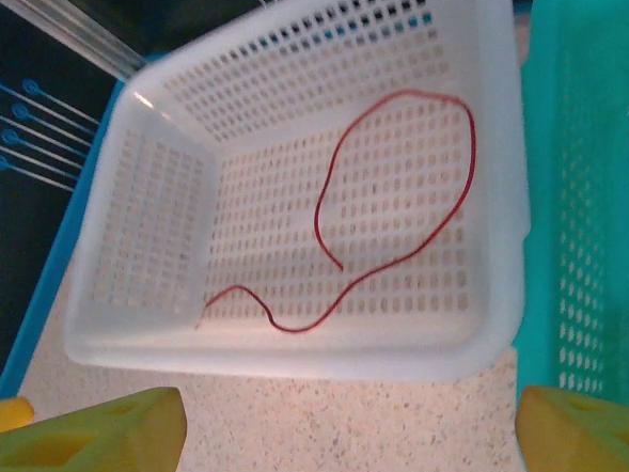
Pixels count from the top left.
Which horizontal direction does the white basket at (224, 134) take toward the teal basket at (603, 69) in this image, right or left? right
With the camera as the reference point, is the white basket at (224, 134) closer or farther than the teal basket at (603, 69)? farther
